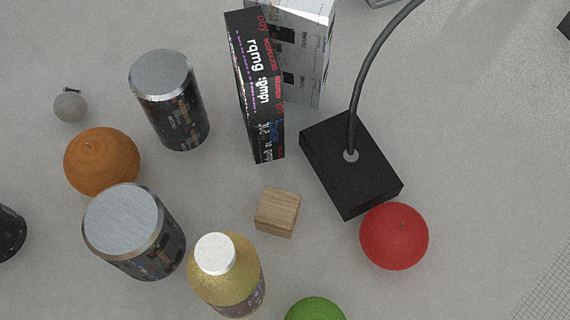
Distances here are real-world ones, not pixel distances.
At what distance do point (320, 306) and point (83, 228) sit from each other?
0.229 m

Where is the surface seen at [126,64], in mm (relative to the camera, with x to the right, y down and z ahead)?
(-215, -130, 619)

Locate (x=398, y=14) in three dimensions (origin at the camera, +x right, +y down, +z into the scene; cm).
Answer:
(11.5, -14.7, 46.2)

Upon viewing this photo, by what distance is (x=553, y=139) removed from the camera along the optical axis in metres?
0.566

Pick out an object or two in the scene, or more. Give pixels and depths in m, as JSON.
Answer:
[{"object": "bottle", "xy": [227, 273], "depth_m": 0.355}, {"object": "box", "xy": [257, 82], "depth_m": 0.403}, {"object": "block", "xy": [277, 212], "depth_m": 0.485}, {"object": "can", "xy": [133, 232], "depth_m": 0.406}]

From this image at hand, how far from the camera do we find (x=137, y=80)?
0.461 meters

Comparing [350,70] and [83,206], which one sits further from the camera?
[350,70]

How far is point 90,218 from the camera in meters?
0.411

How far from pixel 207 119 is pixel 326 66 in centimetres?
15.6

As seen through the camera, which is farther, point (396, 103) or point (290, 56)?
point (396, 103)

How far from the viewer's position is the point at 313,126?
21.05 inches

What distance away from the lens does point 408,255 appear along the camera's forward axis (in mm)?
450

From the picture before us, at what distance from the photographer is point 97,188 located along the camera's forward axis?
48.6 cm

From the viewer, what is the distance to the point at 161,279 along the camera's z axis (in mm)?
496

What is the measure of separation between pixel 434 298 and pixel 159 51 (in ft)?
1.280

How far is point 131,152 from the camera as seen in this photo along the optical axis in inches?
19.78

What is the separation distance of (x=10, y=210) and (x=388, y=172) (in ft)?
1.364

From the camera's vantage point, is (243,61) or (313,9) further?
(313,9)
